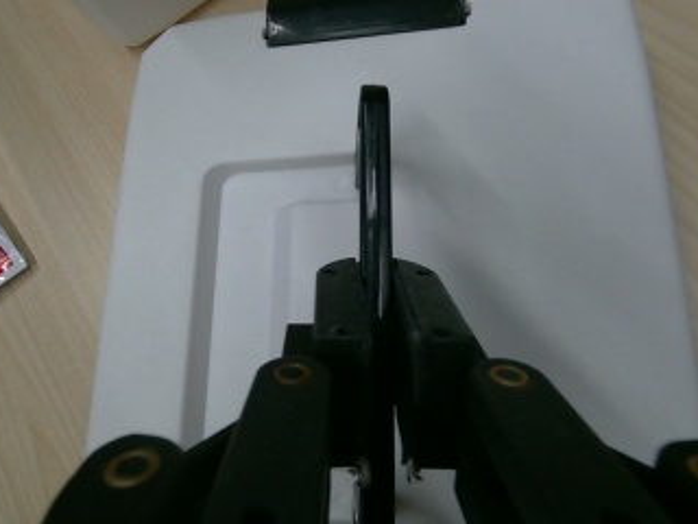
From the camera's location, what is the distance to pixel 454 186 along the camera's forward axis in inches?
5.83

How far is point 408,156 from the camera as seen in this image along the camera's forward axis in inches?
5.97

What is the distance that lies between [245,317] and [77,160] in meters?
0.12

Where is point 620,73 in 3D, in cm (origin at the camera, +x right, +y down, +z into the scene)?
(8.3, -5.8, 14.9)

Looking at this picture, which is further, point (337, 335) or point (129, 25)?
point (129, 25)

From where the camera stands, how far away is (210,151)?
160mm

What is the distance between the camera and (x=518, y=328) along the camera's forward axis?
0.452 feet

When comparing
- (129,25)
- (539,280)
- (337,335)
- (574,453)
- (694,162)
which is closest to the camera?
(574,453)

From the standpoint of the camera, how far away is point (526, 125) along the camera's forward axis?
0.489ft

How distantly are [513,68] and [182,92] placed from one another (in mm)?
113

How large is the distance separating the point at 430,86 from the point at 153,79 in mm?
100

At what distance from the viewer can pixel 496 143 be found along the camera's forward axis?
14.9cm

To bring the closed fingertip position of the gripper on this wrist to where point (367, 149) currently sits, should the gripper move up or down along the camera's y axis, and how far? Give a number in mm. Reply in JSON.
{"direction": "up", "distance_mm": 30}

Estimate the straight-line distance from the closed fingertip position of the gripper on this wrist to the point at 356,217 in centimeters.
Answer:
4.2

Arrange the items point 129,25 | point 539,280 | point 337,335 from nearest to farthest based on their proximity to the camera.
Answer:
point 337,335
point 539,280
point 129,25

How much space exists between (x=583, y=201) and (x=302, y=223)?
0.277ft

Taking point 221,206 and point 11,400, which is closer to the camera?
point 221,206

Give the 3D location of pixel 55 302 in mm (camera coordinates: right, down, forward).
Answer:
(-119, 16, 186)

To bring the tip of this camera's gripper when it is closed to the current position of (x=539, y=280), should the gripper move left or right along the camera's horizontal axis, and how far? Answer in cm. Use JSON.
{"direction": "right", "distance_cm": 5.2}

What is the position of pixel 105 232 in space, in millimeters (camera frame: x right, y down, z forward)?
(-100, -12, 190)

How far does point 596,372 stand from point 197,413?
117 millimetres

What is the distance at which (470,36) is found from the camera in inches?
6.19

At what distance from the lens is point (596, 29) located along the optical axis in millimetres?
153

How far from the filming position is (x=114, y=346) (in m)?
0.15

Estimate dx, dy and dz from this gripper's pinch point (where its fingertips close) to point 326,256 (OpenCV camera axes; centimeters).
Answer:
(-1.0, -0.8, 3.6)

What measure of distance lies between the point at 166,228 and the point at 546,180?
121 millimetres

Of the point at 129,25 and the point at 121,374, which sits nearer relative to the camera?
the point at 121,374
